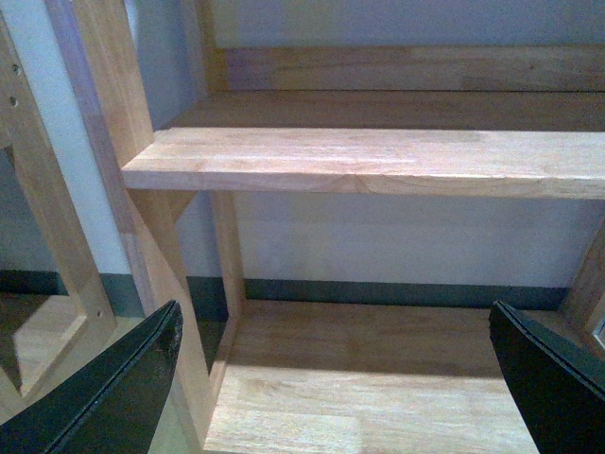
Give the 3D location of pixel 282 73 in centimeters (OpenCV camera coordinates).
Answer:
(-2.8, -21.6, 51.4)

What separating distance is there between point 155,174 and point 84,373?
0.230m

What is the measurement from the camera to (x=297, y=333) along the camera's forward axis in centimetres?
67.7

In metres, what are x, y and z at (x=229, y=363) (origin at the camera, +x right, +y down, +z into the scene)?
(-0.123, 0.221, 0.625)

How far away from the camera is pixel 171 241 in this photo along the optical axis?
360mm

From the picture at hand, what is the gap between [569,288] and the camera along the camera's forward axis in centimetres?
68.3

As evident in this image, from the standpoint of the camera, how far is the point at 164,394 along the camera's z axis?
90 mm

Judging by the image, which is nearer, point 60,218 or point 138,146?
point 138,146

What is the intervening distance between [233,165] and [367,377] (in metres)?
0.454

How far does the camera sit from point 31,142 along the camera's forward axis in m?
0.556

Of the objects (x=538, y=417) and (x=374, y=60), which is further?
(x=374, y=60)

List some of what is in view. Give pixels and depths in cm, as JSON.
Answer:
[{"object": "bare shelf board", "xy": [378, 156], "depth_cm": 30.0}]

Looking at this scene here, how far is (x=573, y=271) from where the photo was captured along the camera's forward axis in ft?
2.184

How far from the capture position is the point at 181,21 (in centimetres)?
48.9

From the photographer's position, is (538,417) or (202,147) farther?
(202,147)

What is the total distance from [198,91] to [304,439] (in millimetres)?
497

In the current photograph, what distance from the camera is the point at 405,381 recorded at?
596mm

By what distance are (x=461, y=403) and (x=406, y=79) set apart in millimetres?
476
